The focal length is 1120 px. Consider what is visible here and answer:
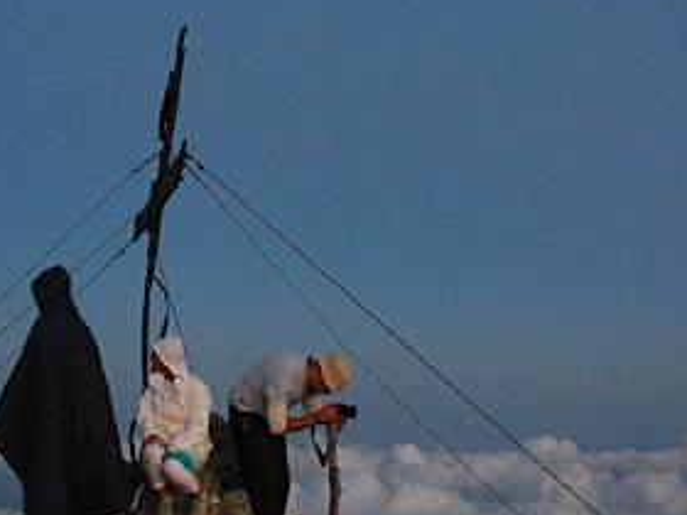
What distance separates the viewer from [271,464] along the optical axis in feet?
38.3

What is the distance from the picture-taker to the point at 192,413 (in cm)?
1088

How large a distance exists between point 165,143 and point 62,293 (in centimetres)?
346

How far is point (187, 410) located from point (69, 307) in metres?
1.55

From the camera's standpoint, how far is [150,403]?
10893mm

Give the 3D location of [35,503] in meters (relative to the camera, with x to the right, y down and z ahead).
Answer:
(-2.81, 2.26, 9.84)

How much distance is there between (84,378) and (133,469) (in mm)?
1478

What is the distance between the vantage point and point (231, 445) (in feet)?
42.3

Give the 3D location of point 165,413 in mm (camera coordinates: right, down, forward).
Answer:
(-1755, 1545, 10846)

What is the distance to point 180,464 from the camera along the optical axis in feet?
35.6

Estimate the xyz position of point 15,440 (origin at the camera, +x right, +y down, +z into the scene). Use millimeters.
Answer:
(-3096, 1733, 10195)

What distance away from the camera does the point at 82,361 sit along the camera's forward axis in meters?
10.2

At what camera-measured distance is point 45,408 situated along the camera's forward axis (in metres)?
9.98

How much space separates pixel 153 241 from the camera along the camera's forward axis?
1329cm

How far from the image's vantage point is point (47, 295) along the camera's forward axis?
1052cm
